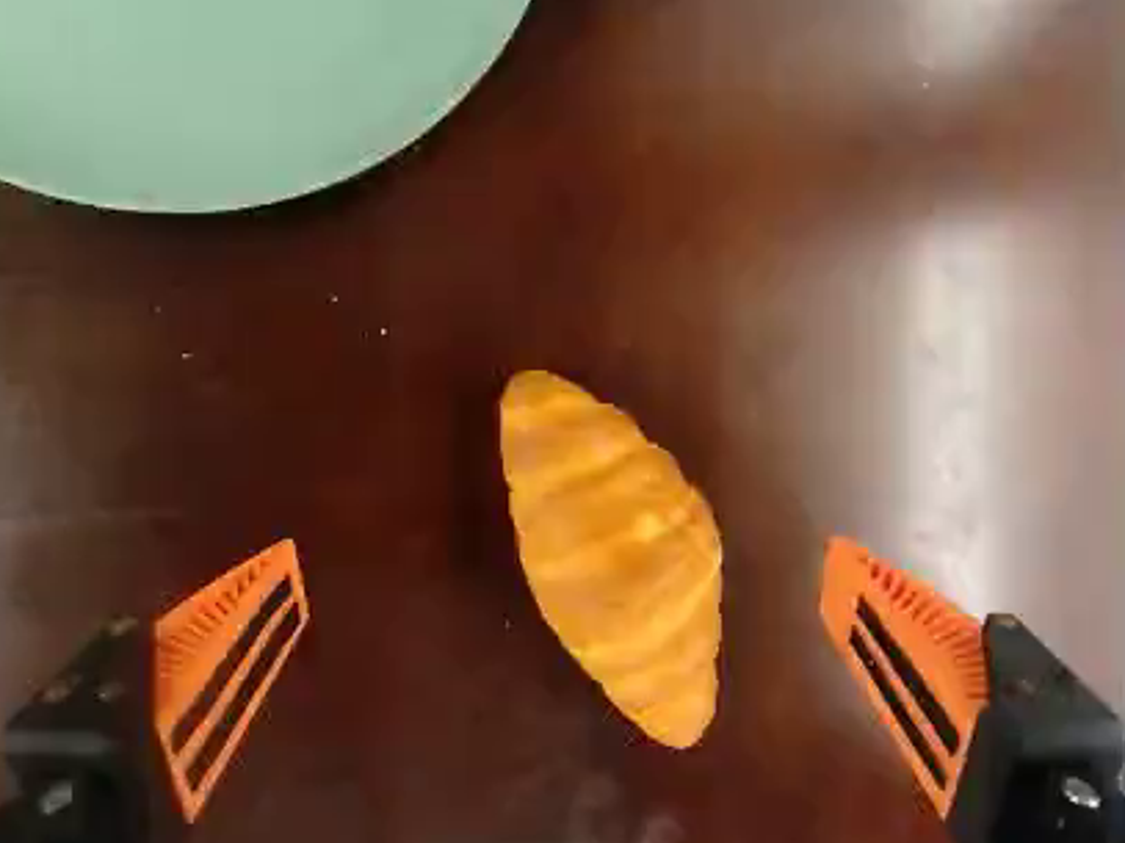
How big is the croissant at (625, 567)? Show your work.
Real size ~ 13.5 cm
Edge pixels: (563, 379), (684, 744)
Apparent size = sqrt((684 - 563)**2 + (744 - 379)**2) = 385 px
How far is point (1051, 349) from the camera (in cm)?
27.8
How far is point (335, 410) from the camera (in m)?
0.237
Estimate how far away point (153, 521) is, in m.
0.230
